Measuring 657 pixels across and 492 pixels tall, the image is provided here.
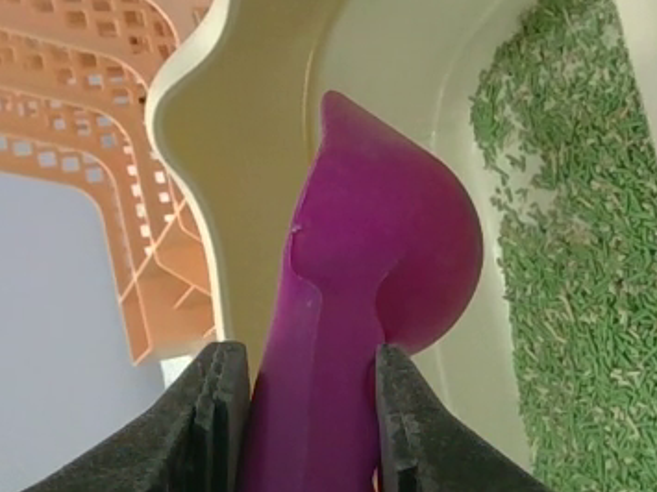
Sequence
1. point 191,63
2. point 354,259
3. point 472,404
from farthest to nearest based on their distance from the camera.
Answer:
point 472,404, point 191,63, point 354,259

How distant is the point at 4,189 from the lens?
106.8 centimetres

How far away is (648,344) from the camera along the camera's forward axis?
11.86 inches

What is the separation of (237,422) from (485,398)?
27.0 centimetres

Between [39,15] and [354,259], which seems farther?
[39,15]

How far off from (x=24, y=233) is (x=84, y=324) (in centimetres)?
14.3

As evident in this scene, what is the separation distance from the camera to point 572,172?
0.330 metres

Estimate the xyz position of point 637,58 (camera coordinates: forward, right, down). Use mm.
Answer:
(120, 46, -28)

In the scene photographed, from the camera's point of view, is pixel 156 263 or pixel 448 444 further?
pixel 156 263

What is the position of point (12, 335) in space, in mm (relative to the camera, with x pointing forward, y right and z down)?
(1020, -401, 114)

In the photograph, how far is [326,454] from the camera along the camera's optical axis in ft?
0.386

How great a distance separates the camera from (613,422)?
1.056 ft

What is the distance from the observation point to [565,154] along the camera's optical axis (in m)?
0.333

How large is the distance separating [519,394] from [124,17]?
0.396 m

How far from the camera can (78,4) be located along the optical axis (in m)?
0.566

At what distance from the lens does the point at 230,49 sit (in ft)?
0.947

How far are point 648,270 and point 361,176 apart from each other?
0.521 ft

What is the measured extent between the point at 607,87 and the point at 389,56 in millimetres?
99

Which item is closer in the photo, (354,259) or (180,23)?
(354,259)

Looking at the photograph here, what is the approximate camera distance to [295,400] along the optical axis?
0.423ft

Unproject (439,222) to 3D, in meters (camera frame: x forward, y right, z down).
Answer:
(0.189, 0.026, -0.005)

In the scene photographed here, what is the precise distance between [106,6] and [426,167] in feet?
1.494

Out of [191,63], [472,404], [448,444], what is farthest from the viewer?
[472,404]
